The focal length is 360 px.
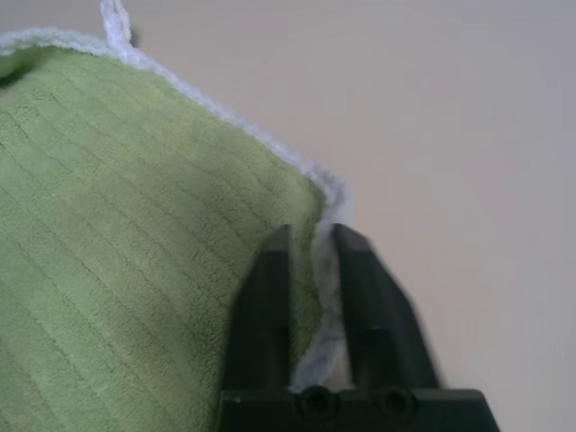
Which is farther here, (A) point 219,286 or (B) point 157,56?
(B) point 157,56

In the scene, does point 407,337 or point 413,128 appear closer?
point 407,337

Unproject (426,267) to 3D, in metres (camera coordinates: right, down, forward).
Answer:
(0.058, 0.021, 0.144)

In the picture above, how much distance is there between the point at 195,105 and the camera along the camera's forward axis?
0.194 meters

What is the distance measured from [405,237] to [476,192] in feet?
0.124

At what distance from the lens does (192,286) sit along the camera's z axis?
14.3cm

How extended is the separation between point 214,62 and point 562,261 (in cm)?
19.8

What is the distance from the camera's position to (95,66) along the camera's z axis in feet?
0.678

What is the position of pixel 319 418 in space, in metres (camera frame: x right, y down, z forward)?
(0.006, 0.034, 0.059)

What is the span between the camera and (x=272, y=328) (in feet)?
0.271

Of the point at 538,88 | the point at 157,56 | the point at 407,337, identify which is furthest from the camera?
the point at 157,56

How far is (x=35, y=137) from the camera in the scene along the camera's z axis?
0.187 m

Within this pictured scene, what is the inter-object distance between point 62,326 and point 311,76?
16.7 centimetres

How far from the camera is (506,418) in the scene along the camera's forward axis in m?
0.119

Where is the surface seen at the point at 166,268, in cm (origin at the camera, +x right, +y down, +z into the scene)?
(-4.8, 2.2, 14.7)

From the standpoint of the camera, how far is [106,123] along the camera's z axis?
188 millimetres

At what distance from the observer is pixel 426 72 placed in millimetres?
182

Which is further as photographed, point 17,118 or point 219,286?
point 17,118

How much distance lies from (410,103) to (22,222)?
7.66 inches

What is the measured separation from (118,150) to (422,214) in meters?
0.150

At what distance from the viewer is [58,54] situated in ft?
0.674

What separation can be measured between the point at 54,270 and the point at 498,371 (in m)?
0.179

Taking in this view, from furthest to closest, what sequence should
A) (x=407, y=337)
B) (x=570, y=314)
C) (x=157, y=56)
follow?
(x=157, y=56)
(x=570, y=314)
(x=407, y=337)
